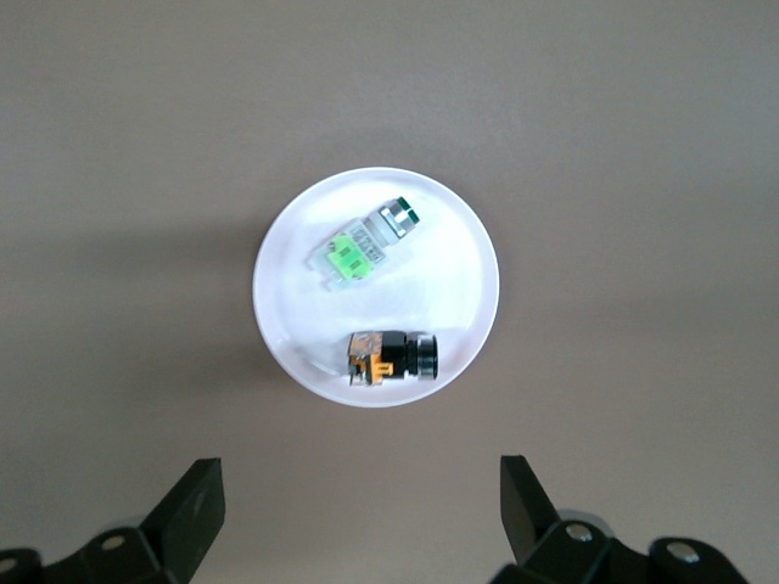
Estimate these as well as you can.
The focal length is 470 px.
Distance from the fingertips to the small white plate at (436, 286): 0.224 m.
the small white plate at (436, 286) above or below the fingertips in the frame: Above.
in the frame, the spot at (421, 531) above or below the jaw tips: Below.
